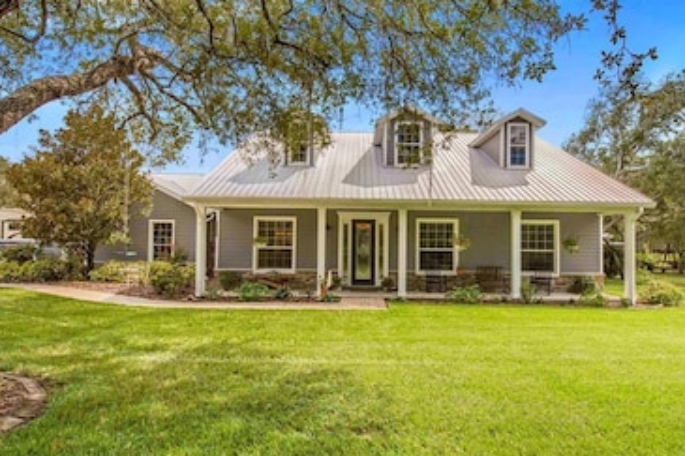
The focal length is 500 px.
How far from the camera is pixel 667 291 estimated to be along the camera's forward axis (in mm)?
13750

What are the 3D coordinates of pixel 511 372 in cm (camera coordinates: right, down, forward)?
(213, 182, 609)

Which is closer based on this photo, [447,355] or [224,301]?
[447,355]

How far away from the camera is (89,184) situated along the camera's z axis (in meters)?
17.0

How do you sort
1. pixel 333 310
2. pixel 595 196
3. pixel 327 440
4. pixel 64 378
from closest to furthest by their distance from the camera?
1. pixel 327 440
2. pixel 64 378
3. pixel 333 310
4. pixel 595 196

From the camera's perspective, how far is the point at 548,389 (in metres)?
5.38

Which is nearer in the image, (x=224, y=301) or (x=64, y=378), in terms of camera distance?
(x=64, y=378)

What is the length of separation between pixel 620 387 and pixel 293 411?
3717 millimetres

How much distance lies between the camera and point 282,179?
15.0 meters

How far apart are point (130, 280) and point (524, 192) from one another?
1338 centimetres

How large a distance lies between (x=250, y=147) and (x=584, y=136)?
25.1m

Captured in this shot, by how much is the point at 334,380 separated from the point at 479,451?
2.33 m

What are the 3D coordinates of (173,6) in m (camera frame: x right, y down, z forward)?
(-2.60, -3.43, 7.89)

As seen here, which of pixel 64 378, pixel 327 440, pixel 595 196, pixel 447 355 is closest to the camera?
pixel 327 440

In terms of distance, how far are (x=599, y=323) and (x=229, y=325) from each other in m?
7.52

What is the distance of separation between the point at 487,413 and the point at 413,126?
4010mm

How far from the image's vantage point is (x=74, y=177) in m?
16.8

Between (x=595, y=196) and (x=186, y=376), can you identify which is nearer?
(x=186, y=376)

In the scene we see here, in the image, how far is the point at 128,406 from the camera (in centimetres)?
484

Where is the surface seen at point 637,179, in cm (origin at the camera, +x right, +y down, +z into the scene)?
(1495, -245, 2443)

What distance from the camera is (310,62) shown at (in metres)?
7.00

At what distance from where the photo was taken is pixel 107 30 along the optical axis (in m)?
8.22

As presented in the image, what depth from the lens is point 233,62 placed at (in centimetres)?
737
